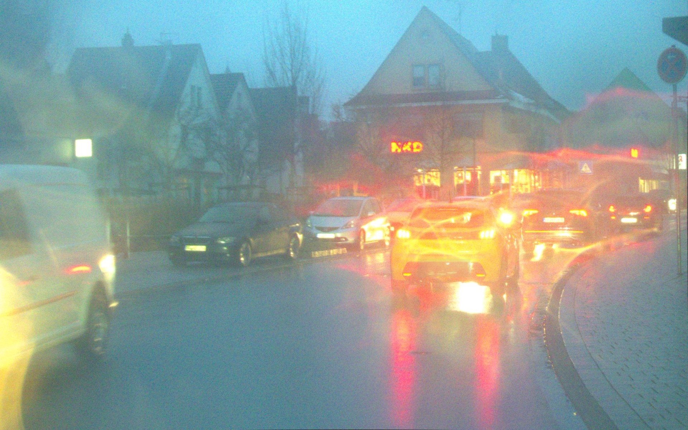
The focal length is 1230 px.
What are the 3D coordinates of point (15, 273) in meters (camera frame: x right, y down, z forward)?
(-2.47, 0.47, 9.29)

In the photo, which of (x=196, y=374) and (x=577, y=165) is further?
(x=577, y=165)

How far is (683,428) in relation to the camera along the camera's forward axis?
306 inches

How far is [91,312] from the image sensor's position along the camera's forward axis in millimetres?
10930

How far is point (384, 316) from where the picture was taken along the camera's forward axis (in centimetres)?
1771

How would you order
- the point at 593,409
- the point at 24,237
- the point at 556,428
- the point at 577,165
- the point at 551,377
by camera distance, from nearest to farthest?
the point at 556,428, the point at 593,409, the point at 24,237, the point at 551,377, the point at 577,165

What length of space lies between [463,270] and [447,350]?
1.18m

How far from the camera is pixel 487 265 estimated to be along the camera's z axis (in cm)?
1749

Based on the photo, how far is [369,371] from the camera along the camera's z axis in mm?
10678

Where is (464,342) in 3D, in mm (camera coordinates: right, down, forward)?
(1761, 1875, 17544)

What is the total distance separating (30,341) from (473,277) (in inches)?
360

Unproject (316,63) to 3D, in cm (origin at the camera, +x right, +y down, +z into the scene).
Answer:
(-67, -387, 3246)

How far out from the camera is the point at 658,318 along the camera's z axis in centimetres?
1445

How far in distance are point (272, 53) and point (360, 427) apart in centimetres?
2510

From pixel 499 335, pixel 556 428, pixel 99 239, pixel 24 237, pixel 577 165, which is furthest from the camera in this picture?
pixel 577 165

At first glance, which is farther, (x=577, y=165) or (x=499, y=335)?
(x=577, y=165)

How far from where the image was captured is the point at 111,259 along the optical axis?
1159cm

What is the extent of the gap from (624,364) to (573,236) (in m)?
19.5

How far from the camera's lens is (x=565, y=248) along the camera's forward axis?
3003 centimetres

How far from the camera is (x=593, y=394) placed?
9377mm

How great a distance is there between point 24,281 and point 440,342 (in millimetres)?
9182

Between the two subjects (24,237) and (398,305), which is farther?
(398,305)

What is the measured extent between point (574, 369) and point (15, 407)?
186 inches
